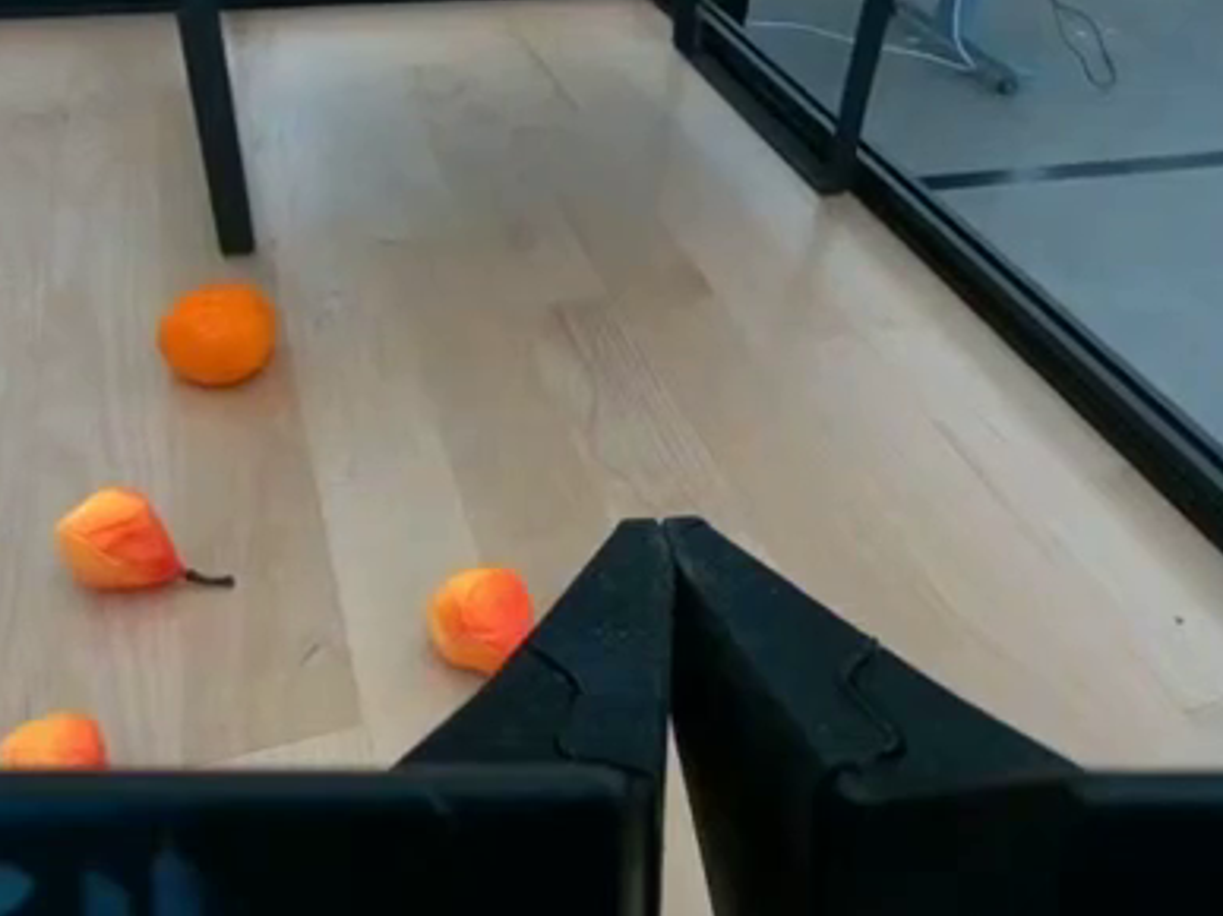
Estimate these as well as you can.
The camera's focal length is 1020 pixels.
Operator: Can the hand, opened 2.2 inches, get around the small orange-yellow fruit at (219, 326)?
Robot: Yes
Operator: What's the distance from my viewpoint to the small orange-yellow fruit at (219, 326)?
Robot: ~14.8 inches
